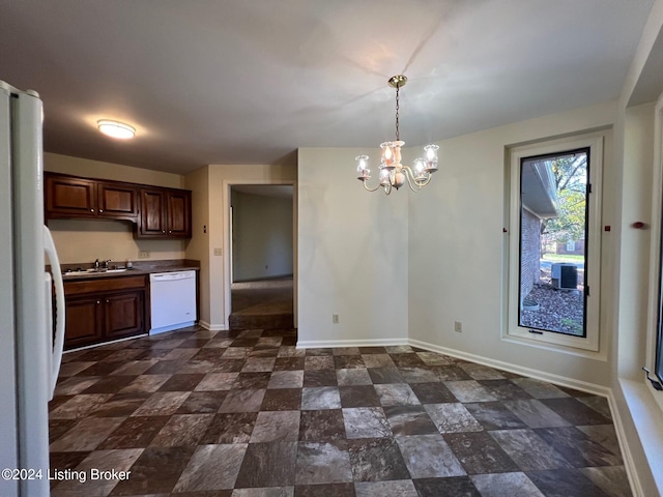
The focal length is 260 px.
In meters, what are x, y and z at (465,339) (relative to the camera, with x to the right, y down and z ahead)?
(1.56, 1.06, 3.03)

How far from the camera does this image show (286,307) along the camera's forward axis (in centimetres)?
473

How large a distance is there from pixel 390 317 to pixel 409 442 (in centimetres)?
175

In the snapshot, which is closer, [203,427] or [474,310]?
[203,427]

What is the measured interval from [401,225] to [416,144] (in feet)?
3.37

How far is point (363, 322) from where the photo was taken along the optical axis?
3455 millimetres

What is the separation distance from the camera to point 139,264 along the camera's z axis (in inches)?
170

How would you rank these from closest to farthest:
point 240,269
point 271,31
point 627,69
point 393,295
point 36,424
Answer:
point 36,424, point 271,31, point 627,69, point 393,295, point 240,269

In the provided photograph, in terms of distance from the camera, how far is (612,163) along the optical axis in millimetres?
2262

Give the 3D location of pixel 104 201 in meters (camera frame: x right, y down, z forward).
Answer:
(-3.24, -0.67, 3.71)

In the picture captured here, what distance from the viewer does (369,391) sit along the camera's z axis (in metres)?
2.39

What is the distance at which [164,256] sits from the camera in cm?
457

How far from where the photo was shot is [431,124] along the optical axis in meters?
2.70

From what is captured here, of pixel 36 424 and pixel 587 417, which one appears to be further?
pixel 587 417

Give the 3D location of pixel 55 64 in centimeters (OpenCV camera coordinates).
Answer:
(-186, -124, 175)

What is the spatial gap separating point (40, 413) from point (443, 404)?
2.45 m

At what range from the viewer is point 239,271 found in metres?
7.39

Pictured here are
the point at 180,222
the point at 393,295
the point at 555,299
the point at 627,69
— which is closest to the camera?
the point at 627,69

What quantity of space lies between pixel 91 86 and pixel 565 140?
13.5ft

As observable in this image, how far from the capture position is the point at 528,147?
106 inches

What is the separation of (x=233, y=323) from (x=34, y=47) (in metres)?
3.58

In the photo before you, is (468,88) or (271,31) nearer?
(271,31)

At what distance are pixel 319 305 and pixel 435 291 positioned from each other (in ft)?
4.86
